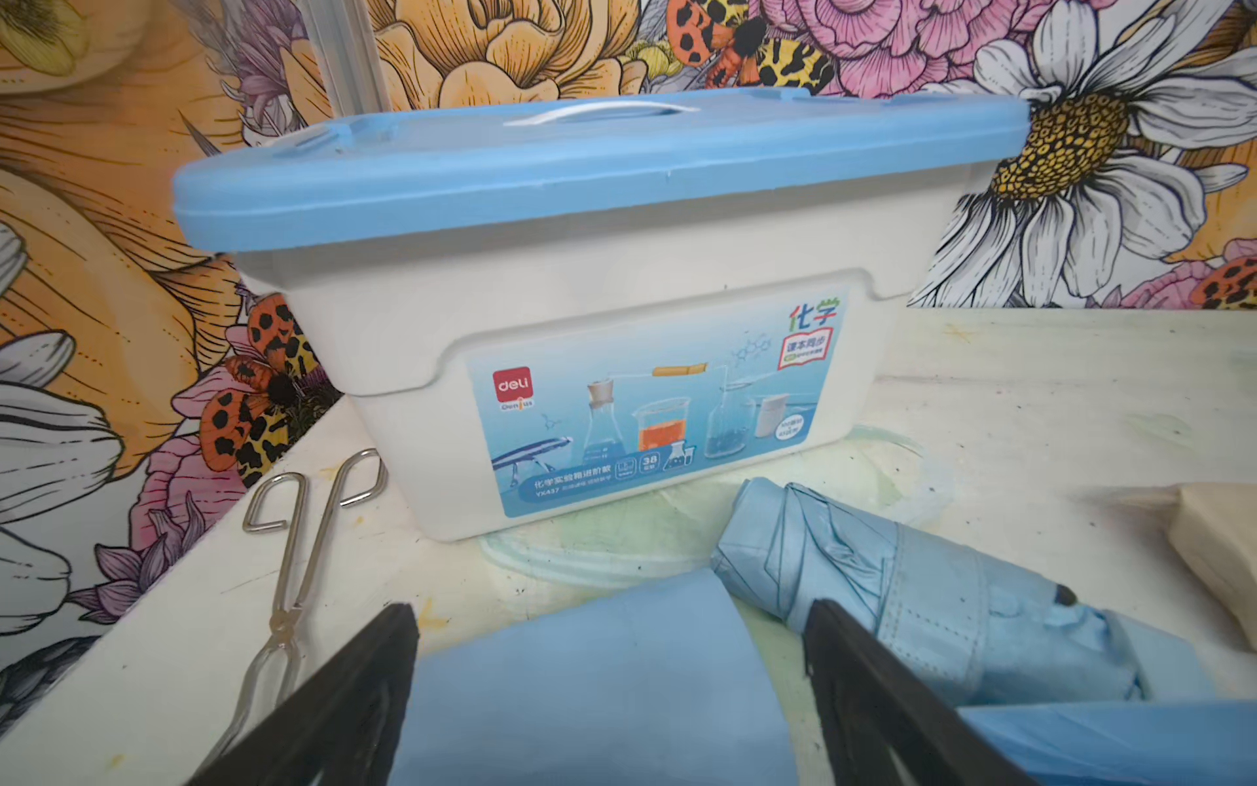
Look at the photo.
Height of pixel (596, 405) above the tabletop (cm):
8
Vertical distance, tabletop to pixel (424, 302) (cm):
14
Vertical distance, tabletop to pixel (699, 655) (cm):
4
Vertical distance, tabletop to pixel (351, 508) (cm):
0
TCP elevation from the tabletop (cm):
10
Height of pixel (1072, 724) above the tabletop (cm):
6
